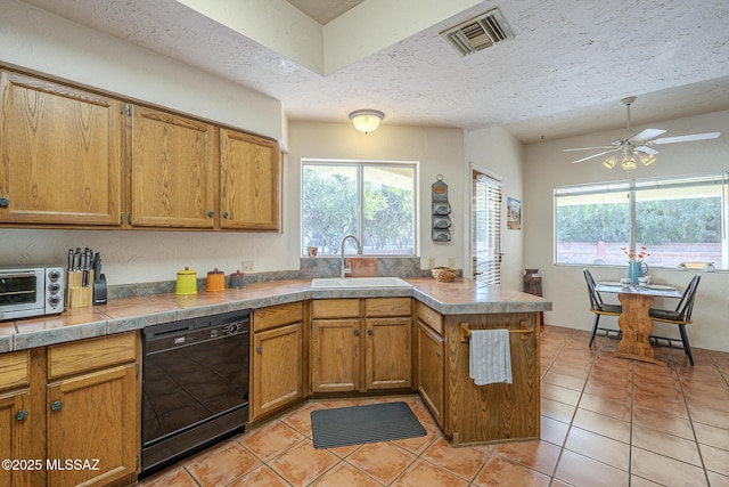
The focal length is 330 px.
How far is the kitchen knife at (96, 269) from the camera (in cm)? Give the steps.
Edges: (96, 252), (96, 282)
Actual span across the line of sight ≈ 17.6 cm
Span in pixels = 282 - 252 = 30 px
Depth = focal length * actual span / span in pixels = 330 * 17.6 / 30 = 193.6 cm
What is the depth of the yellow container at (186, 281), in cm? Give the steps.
Edges: (186, 266), (186, 295)
Actual span across the line of sight ≈ 19.8 cm
Span in pixels = 295 - 266 = 29 px
Depth = focal length * actual span / span in pixels = 330 * 19.8 / 29 = 225.3 cm
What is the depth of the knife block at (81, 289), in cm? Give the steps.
Edges: (79, 270), (79, 308)
Actual span across the line of sight ≈ 20.8 cm
Span in pixels = 308 - 270 = 38 px
Depth = focal length * actual span / span in pixels = 330 * 20.8 / 38 = 180.6 cm
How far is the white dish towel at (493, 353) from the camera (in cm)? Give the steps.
Edges: (490, 329), (490, 384)
Actual span across the line of sight ≈ 32.9 cm
Span in pixels = 384 - 329 = 55 px
Depth = focal length * actual span / span in pixels = 330 * 32.9 / 55 = 197.4 cm
